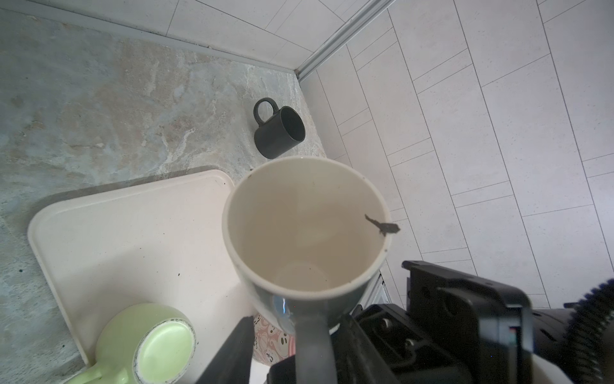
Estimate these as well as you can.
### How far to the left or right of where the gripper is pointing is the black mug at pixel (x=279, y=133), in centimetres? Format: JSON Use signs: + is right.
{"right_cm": -3}

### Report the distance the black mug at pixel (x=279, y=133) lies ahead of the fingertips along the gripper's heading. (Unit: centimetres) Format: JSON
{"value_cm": 43}

